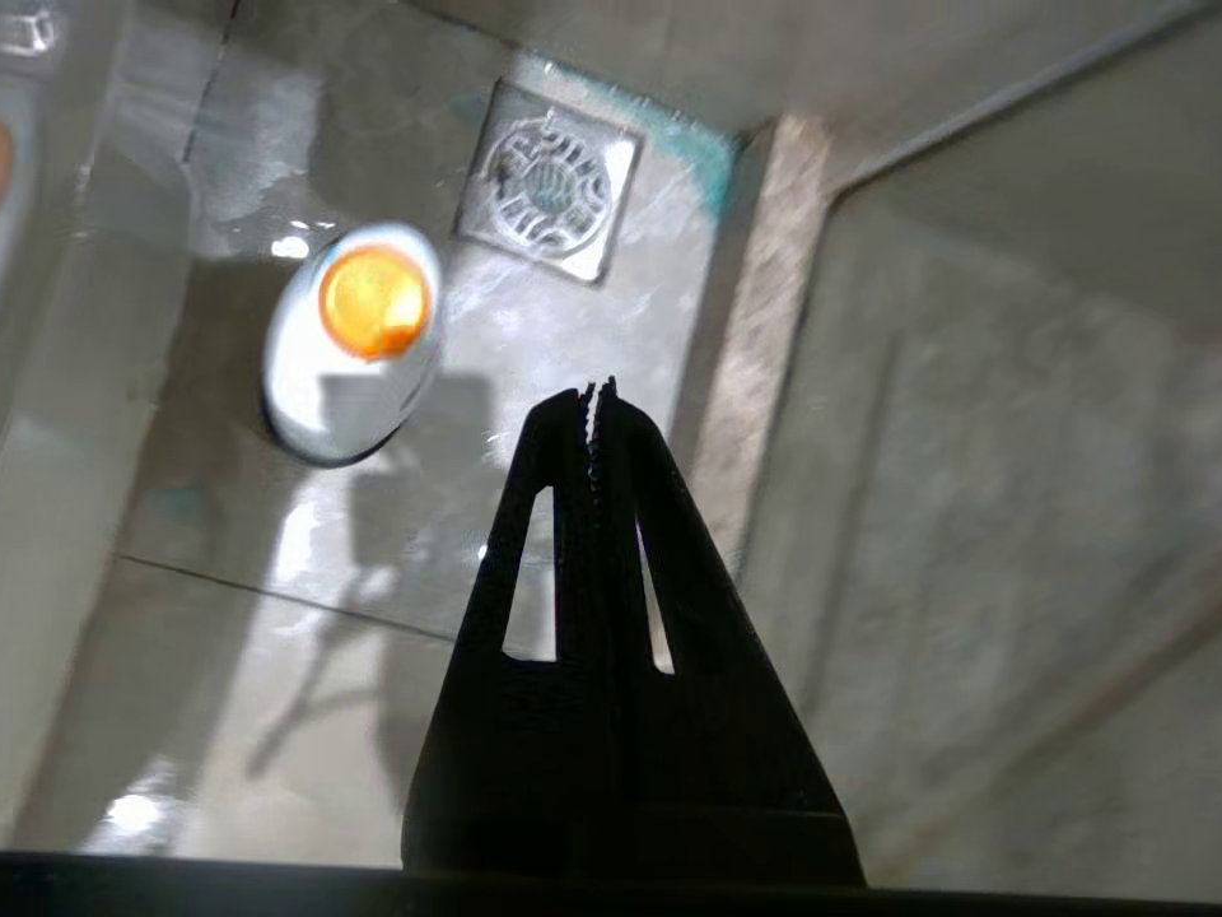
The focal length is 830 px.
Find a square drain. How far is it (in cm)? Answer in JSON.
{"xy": [551, 192], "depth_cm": 53.3}
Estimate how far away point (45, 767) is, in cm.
44.8
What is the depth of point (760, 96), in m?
0.507
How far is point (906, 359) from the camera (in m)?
0.558
